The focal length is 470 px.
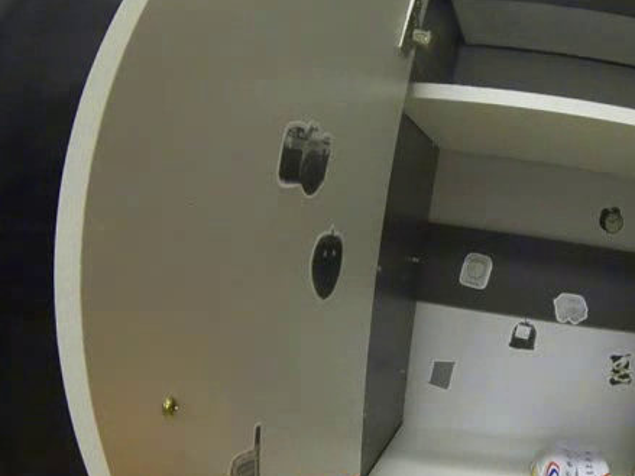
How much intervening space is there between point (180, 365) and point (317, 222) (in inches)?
4.87

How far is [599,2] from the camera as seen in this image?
0.364m

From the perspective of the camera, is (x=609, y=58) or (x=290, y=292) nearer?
(x=290, y=292)

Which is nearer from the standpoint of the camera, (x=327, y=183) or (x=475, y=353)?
(x=327, y=183)

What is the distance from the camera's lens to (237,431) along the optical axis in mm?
189

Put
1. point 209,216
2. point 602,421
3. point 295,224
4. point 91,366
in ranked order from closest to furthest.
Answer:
point 91,366 → point 209,216 → point 295,224 → point 602,421

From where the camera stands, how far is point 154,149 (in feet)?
0.449

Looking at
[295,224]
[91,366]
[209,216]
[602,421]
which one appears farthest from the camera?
[602,421]

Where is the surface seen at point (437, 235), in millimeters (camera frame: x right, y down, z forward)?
(161, -5, 609)

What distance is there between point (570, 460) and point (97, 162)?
531 mm

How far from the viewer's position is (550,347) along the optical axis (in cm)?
53.5

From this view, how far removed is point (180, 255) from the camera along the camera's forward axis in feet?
0.510

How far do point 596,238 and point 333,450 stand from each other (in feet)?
1.464

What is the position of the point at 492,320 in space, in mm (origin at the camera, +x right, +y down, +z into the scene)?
(230, 125, 572)

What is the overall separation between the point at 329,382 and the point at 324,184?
142 millimetres

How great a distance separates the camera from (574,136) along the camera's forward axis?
1.267ft

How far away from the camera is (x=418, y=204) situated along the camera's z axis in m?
0.543

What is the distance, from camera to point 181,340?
0.517 feet

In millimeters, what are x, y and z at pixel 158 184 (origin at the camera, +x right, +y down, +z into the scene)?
(-52, -20, 142)

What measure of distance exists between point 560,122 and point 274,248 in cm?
28.8

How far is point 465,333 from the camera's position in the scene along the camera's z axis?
0.588 meters

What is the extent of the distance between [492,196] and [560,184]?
0.093 metres

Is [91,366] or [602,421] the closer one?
[91,366]
